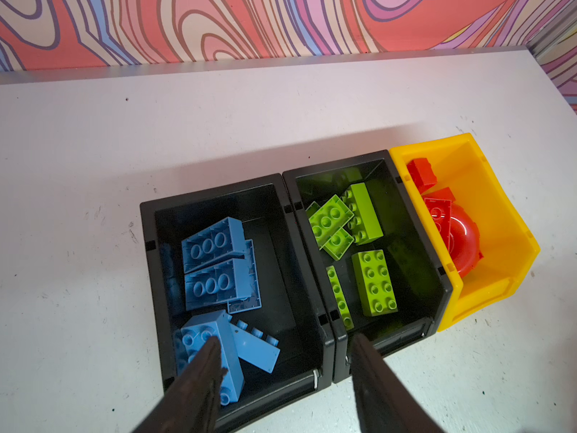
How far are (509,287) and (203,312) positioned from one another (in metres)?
0.334

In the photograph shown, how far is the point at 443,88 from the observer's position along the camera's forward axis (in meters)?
0.434

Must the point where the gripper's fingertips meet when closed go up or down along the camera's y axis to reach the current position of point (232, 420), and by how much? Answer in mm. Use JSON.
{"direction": "down", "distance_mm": 101}

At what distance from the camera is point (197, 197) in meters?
0.203

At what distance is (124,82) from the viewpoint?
0.317 meters

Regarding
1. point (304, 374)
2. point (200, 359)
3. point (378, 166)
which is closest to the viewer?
point (200, 359)

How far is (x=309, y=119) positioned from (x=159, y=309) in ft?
0.967

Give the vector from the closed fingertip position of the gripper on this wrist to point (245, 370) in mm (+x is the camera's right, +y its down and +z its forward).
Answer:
(-40, 87, 138)

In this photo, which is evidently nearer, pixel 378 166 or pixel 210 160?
pixel 378 166

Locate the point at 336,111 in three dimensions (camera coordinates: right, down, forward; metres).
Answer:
(0.074, -0.151, 0.370)

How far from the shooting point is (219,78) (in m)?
0.348

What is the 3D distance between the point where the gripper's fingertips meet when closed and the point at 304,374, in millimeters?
135

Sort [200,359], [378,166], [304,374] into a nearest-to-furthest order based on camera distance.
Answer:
[200,359] → [304,374] → [378,166]

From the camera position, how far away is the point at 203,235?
9.39 inches

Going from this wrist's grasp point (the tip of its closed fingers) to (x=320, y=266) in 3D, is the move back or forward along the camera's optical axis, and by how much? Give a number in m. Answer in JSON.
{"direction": "forward", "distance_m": 0.107}

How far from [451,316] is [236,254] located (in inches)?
8.68

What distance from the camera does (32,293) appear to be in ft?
0.744

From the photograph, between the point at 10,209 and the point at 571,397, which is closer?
the point at 10,209

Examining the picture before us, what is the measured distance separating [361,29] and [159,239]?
448 mm

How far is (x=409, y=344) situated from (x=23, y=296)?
37.0 centimetres

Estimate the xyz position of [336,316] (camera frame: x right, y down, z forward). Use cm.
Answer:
(3.8, 7.4, 19.5)

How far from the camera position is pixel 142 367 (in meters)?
0.225

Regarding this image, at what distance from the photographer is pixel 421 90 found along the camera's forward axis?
42.2cm

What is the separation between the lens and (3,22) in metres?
0.270

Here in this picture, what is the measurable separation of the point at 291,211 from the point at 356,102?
260 millimetres

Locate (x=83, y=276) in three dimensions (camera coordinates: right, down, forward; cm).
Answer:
(-20.3, 5.5, 23.9)

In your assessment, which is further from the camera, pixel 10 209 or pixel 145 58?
pixel 145 58
